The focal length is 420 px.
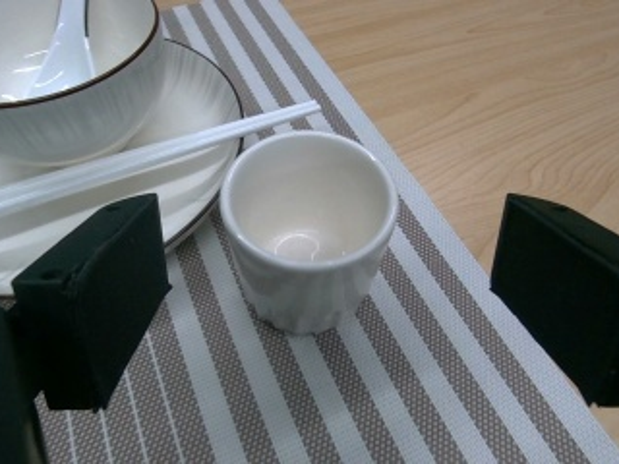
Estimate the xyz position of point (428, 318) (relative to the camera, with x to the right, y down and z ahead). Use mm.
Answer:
(56, 41, 199)

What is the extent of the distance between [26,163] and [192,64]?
0.114 metres

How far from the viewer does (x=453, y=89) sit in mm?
292

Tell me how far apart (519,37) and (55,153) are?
334 millimetres

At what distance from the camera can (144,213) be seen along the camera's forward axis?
0.290 ft

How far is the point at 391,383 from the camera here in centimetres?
18.2

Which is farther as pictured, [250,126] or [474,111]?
[474,111]

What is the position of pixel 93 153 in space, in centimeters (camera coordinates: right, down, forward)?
(-10.2, -3.7, 19.6)

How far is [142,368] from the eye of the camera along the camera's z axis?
0.183 meters

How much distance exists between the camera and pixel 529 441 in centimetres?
17.2

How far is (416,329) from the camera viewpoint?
196 mm

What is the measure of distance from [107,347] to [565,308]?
85 millimetres

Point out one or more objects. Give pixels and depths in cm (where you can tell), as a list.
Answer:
- placemat (300, 387): 18.0 cm
- bowl (24, 86): 22.8 cm
- mat (411, 335): 19.4 cm
- ribbed plate (186, 126)

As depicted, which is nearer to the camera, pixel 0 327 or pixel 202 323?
pixel 0 327

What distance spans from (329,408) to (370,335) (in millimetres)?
37

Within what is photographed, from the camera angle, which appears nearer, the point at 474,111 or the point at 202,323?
the point at 202,323

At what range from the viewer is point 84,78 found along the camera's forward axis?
22.4 cm

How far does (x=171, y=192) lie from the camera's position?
21.9 centimetres
